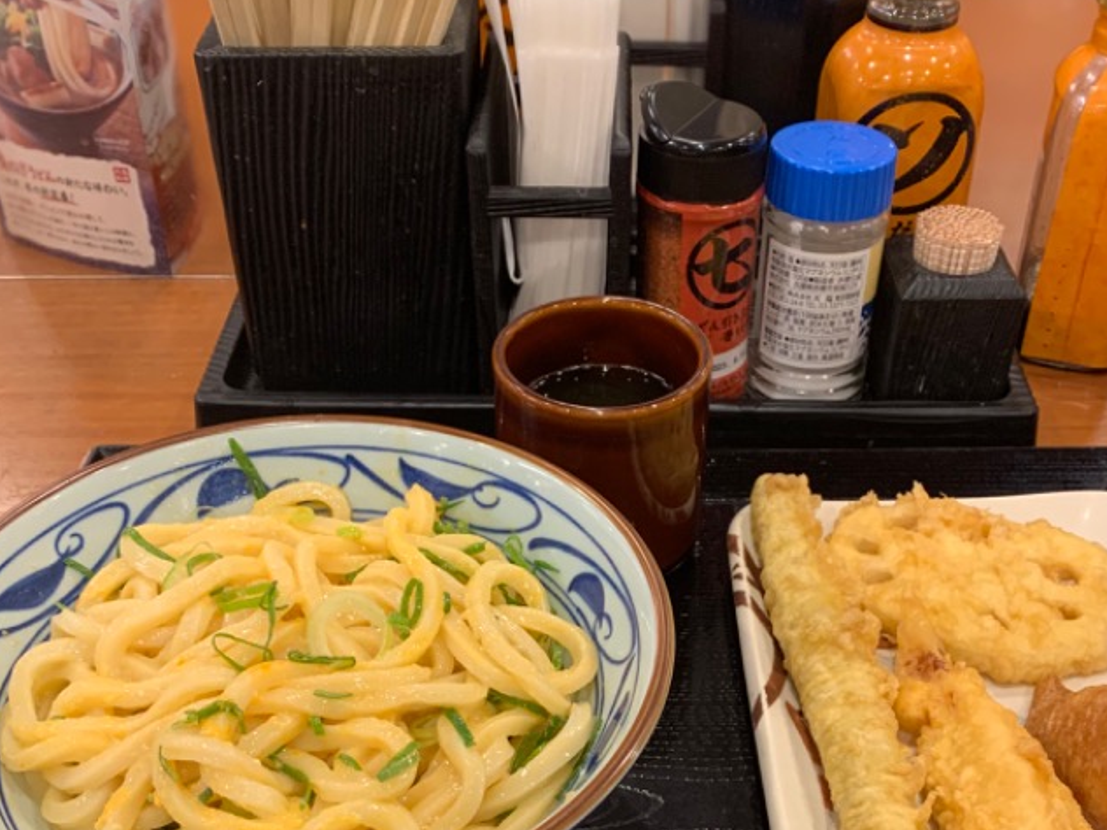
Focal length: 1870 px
Question: Checking: how far is the spice shaker with red label at pixel column 701, row 216 from my camera right now, in inches? Roughly is fine.
Answer: 25 inches.

Question: Identify the one closer to the camera: the udon noodle or the black lacquered tray at pixel column 726, row 421.
Answer: The udon noodle.

Question: Judging true size rather than image size, which is larger, the spice shaker with red label at pixel column 701, row 216 or the black lacquered tray at pixel column 726, row 421?
Answer: The black lacquered tray.

